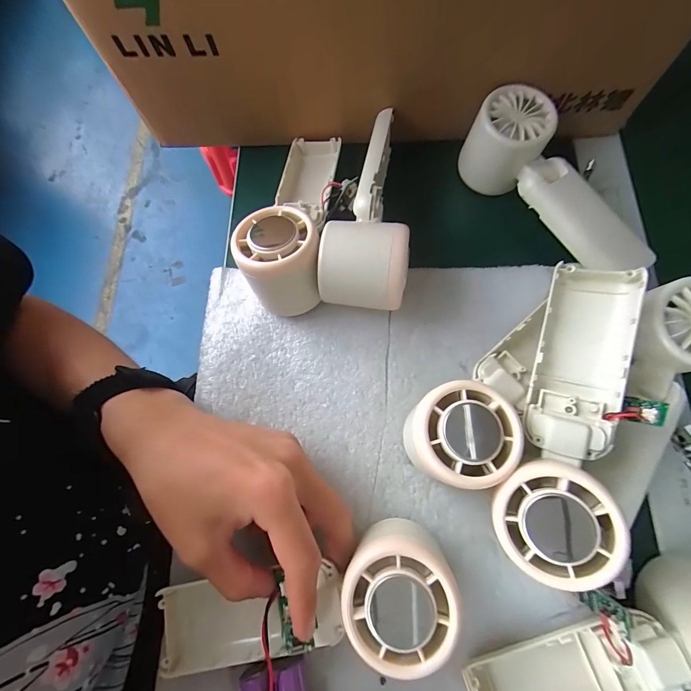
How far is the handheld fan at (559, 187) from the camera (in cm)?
27.0
